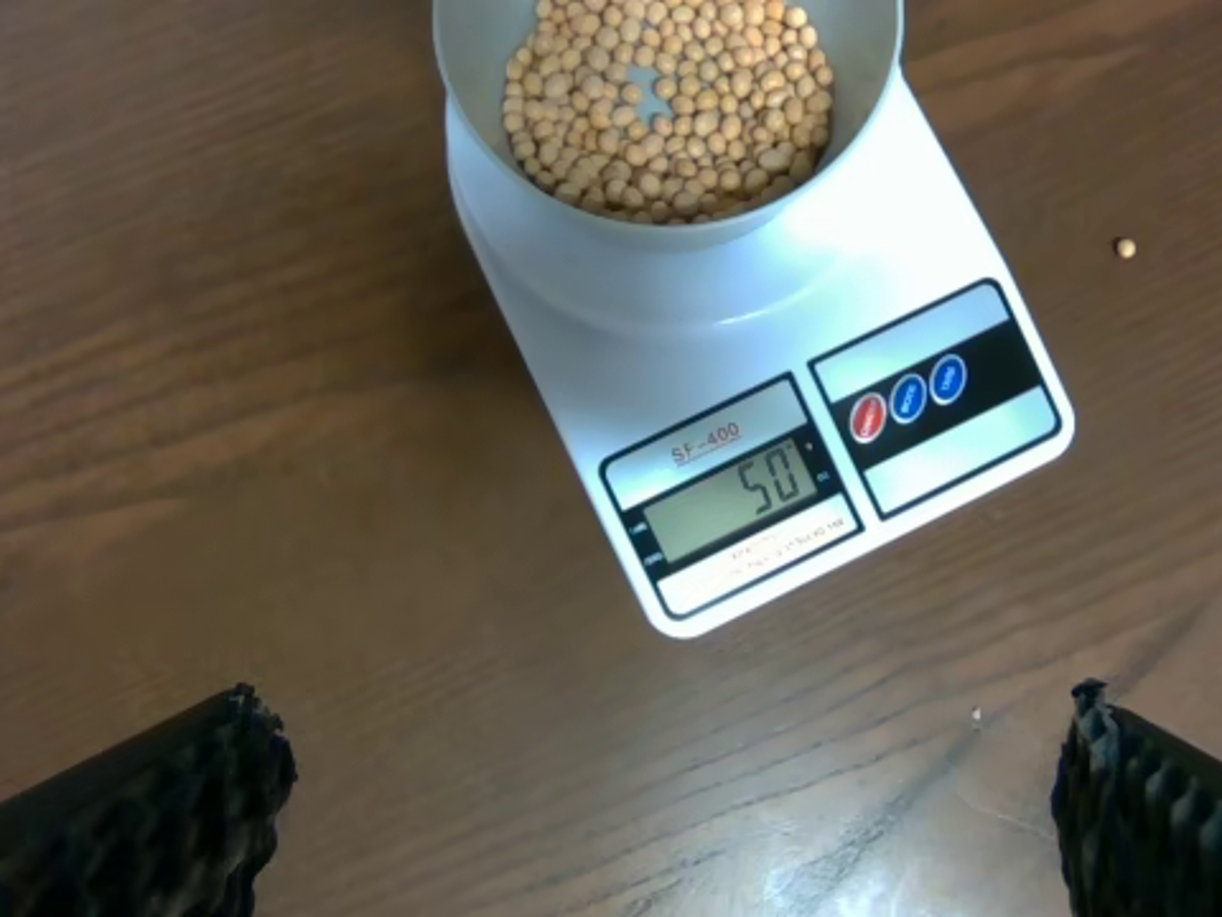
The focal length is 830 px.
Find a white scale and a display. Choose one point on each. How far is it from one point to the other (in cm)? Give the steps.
White scale: at (800, 383), depth ≈ 26.0 cm
Display: at (737, 497), depth ≈ 25.8 cm
Gap in the image plane ≈ 4.1 cm
Depth gap = 26.0 - 25.8 = 0.2 cm
Total distance = sqrt(gap in the image plane^2 + depth gap^2) = sqrt(4.1^2 + 0.2^2) = 4.1 cm
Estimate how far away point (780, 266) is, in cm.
24.8
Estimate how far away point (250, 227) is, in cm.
28.7
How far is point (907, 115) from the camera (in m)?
0.269
